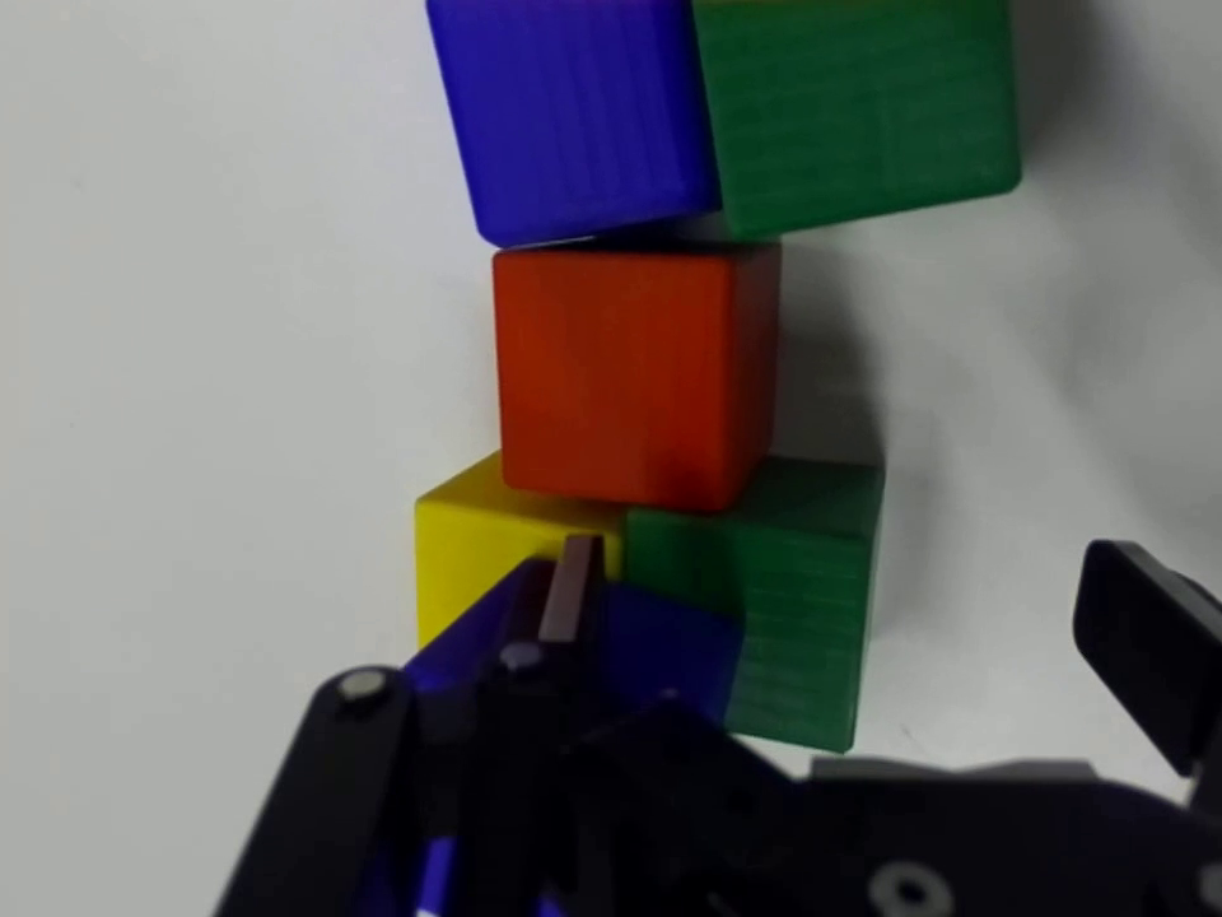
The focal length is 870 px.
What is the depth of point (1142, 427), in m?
0.194
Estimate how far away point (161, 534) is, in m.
0.292
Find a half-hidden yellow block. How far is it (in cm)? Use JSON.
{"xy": [491, 526], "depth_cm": 19.1}
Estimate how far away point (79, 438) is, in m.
0.290
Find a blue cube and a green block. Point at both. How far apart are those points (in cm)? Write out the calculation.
Blue cube: at (570, 71), depth ≈ 15.8 cm
Green block: at (859, 87), depth ≈ 14.5 cm
Difference in the image plane ≈ 5.0 cm
Depth difference = 15.8 - 14.5 = 1.3 cm
Total distance = √(difference in the image plane² + depth difference²) = √(5.0² + 1.3²) = 5.2 cm
